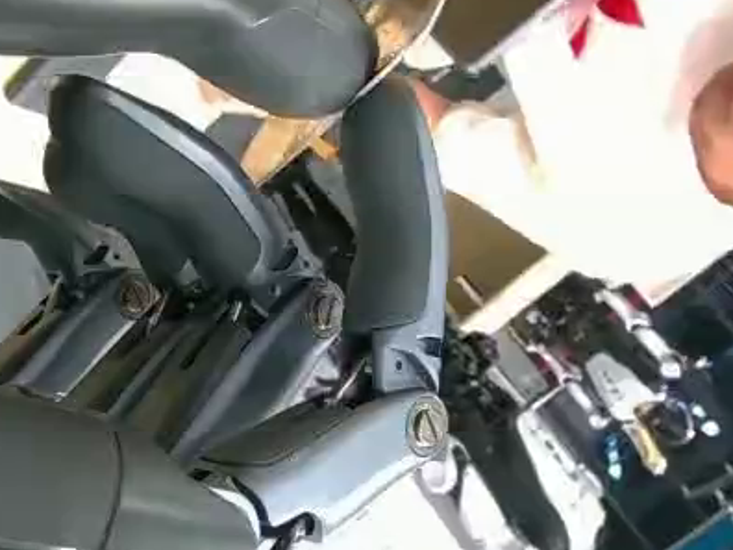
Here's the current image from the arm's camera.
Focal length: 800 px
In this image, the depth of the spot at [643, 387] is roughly 399.4 cm.
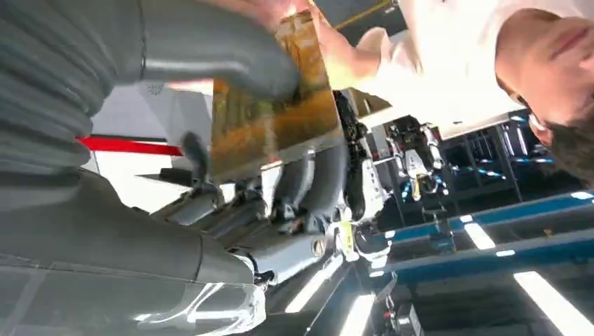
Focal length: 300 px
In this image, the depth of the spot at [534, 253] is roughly 321.3 cm.
